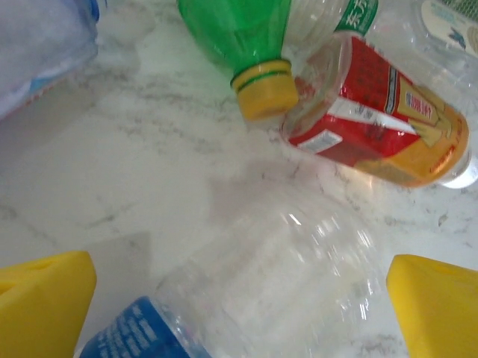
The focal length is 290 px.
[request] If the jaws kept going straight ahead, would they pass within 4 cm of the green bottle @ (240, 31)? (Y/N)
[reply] N
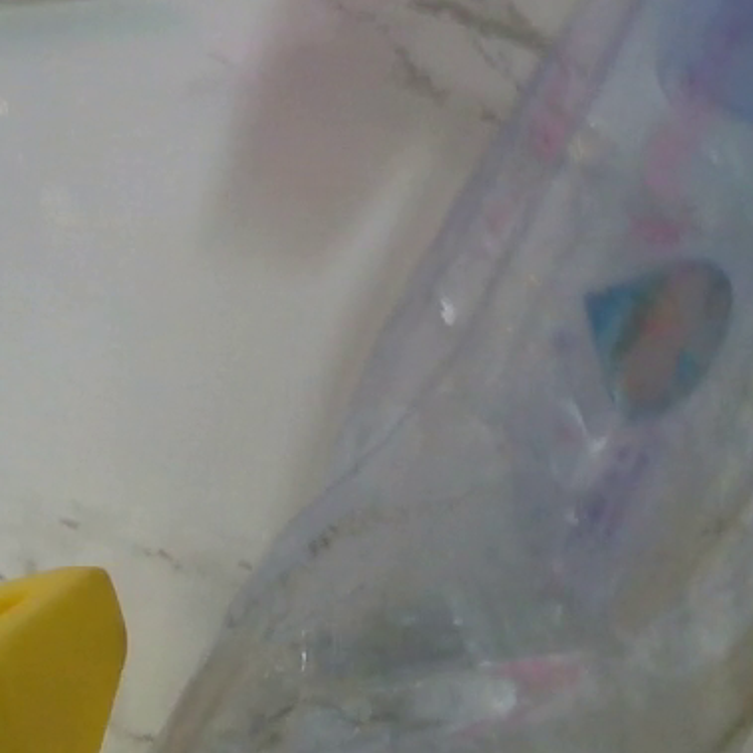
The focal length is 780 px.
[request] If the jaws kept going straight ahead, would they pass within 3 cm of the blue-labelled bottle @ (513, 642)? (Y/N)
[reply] Y
